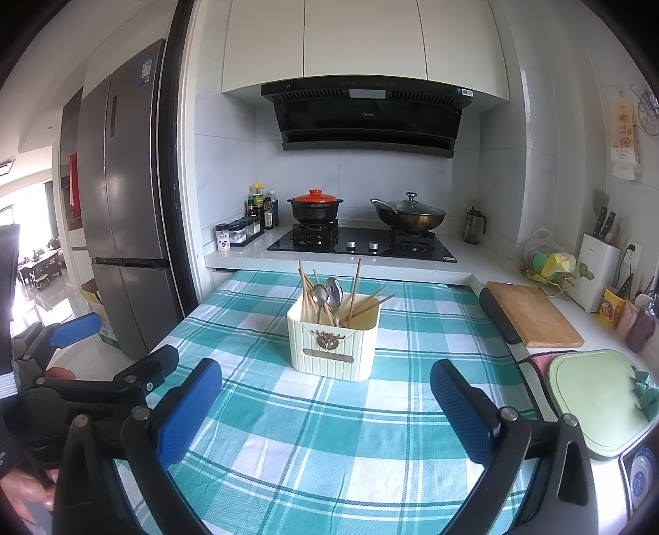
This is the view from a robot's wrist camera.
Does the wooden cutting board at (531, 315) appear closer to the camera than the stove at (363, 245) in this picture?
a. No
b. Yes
b.
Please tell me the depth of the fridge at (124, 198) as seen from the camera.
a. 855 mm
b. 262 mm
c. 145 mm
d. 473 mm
a.
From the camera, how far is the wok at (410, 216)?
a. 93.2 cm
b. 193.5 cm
a.
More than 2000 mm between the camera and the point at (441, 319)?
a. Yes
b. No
b.
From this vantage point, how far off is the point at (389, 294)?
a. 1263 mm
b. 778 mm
b.
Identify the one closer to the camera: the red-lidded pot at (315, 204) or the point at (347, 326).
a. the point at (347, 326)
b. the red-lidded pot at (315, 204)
a.
